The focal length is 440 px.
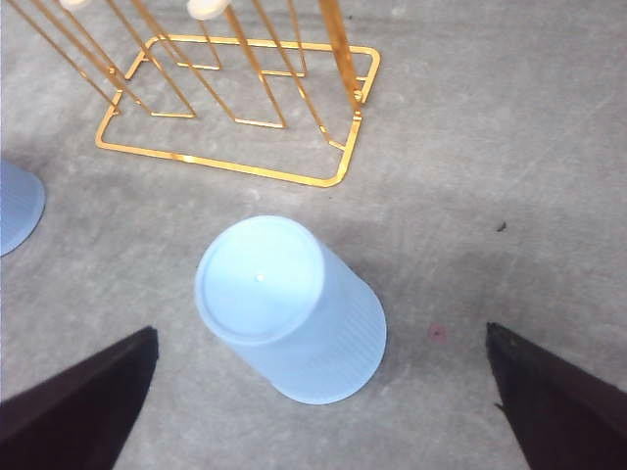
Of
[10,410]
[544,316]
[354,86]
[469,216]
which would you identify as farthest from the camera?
[354,86]

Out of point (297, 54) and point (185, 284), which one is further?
point (297, 54)

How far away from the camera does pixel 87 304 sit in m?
0.323

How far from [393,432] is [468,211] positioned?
142 mm

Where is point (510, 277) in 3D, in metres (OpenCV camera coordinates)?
(0.112, 0.026, 0.264)

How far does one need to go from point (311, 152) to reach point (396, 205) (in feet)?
0.260

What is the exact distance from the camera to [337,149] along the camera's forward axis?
1.079 feet

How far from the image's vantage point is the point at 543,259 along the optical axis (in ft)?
0.866

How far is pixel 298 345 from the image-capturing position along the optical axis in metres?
0.178

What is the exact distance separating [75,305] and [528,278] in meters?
0.308

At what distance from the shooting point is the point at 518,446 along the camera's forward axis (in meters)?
0.099

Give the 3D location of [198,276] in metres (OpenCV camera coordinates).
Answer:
(-0.052, 0.018, 0.188)

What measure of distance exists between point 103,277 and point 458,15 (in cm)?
34.2

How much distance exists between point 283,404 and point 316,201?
137 millimetres

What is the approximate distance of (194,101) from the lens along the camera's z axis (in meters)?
0.383

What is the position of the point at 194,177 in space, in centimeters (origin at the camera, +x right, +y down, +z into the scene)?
(-10.0, -4.4, 34.9)

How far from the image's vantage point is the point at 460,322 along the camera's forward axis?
260 millimetres

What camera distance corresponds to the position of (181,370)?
0.286 meters

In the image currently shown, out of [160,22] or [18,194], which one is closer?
[18,194]

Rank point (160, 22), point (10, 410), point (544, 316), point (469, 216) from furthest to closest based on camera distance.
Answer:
point (160, 22) → point (469, 216) → point (544, 316) → point (10, 410)

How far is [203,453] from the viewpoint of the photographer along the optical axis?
262mm

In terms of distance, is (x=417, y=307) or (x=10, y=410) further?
(x=417, y=307)

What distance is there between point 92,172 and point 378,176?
9.54 inches
